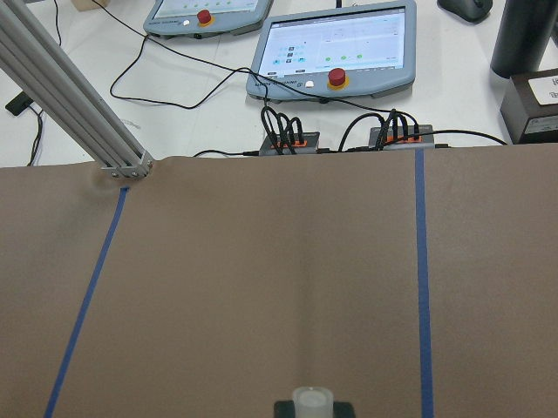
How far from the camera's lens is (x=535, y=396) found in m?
0.35

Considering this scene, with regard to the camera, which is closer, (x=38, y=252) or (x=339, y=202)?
(x=339, y=202)

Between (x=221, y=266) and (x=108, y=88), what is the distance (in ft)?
2.03

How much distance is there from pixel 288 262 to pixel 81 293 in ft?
0.89

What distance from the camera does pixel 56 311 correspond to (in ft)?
1.66

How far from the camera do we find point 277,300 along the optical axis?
0.45 m

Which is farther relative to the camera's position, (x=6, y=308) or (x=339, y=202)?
(x=6, y=308)

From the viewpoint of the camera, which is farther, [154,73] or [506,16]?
[154,73]

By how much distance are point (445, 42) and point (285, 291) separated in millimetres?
557

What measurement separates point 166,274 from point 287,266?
15.1cm

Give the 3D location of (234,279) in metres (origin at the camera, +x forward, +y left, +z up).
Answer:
(0.471, 0.052, -0.084)

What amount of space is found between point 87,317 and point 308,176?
32.4 centimetres

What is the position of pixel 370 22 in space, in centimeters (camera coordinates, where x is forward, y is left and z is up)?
(74.7, -17.1, 34.5)

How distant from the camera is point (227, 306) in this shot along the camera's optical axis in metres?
0.46

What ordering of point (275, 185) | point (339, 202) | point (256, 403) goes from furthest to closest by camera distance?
point (275, 185) → point (339, 202) → point (256, 403)

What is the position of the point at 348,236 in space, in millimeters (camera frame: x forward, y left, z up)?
(463, -80, -33)

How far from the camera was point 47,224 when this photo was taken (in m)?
0.58

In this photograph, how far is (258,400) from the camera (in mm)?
399

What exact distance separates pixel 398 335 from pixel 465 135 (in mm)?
358

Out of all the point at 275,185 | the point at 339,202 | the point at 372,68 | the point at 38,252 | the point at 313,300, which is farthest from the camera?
the point at 372,68

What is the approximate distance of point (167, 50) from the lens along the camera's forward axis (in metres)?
0.91

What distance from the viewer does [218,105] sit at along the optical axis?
777 mm

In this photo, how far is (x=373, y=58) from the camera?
2.292 ft
